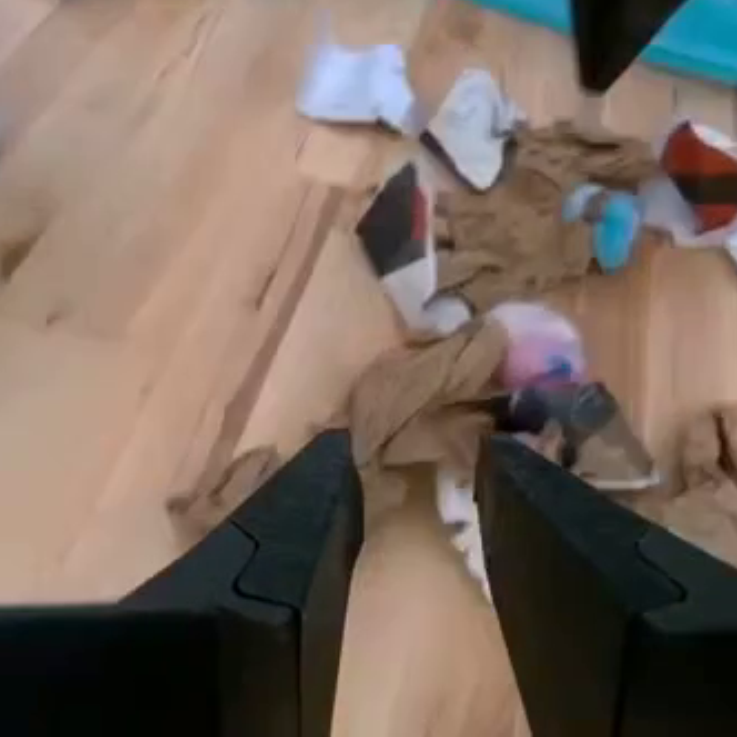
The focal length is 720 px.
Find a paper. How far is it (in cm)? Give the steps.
Position in the image: (356, 92)
Endpoints: (305, 75), (408, 90)
Apparent size = sqrt((408 - 305)**2 + (90 - 75)**2) = 104 px
True size ~ 6.7 cm
Distance from the camera = focal length * true size / apparent size = 720 * 6.7 / 104 = 46.4 cm
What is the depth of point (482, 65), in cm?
48.2
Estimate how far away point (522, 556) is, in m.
0.085
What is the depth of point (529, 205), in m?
0.412
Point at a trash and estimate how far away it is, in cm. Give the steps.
Position in the image: (473, 123)
Endpoints: (442, 106), (504, 145)
Apparent size = sqrt((504 - 442)**2 + (145 - 106)**2) = 73 px
True size ~ 4.5 cm
Distance from the camera = focal length * true size / apparent size = 720 * 4.5 / 73 = 44.4 cm
